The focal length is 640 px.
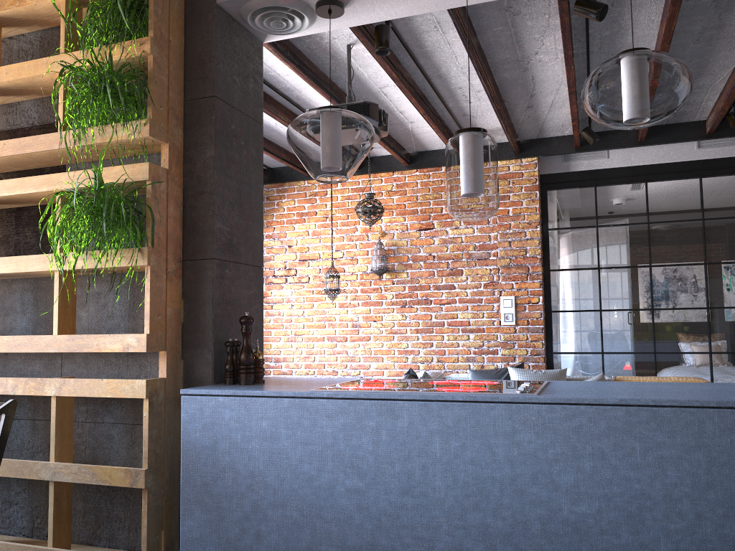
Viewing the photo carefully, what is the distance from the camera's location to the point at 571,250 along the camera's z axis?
5.75 m

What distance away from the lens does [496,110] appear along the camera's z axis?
4580 mm

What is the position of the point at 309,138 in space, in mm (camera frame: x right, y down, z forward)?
(-226, -552, 2494)

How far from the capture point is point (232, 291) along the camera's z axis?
2678mm

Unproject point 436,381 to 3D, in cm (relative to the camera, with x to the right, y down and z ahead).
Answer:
(27, 40, 248)

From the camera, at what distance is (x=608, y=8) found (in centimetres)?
306

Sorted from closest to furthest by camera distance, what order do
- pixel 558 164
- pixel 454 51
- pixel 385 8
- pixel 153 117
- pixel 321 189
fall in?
1. pixel 153 117
2. pixel 385 8
3. pixel 454 51
4. pixel 558 164
5. pixel 321 189

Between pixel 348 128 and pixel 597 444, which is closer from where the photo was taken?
pixel 597 444

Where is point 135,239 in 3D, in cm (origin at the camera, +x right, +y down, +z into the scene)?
(-92, -16, 252)

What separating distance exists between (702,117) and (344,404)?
4.48 meters

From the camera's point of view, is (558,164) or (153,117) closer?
(153,117)

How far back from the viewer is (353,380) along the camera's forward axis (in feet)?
8.44

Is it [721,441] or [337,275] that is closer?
[721,441]

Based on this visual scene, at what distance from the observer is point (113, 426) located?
2.67 meters

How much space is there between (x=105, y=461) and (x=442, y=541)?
1.50 metres

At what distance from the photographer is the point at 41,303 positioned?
9.33 feet

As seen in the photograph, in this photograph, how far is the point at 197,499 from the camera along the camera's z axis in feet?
7.44

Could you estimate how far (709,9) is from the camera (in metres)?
3.40

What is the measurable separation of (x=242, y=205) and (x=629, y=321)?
13.2 ft

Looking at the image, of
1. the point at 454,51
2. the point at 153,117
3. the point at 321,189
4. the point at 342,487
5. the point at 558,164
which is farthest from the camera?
the point at 321,189

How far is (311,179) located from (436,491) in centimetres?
481

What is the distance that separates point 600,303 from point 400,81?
112 inches

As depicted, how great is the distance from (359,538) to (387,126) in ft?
7.93
